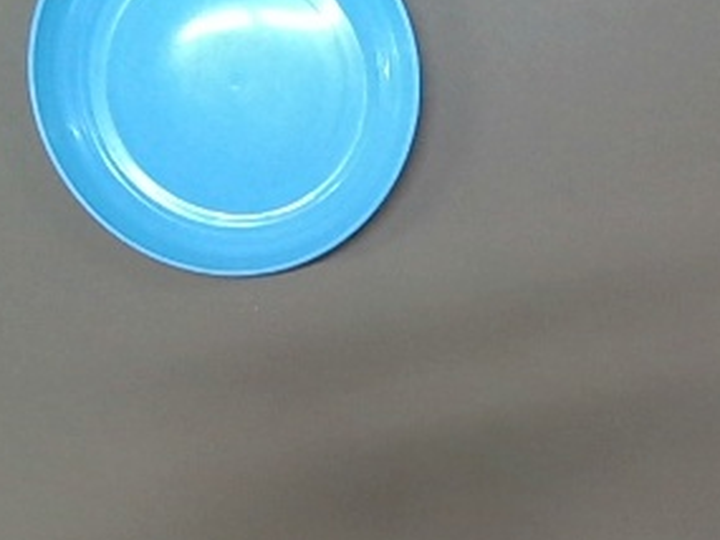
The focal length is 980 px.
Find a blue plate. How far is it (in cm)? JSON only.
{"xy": [223, 44], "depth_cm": 50.5}
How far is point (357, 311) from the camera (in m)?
0.55
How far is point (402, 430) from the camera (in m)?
0.57
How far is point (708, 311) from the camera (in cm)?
55.5
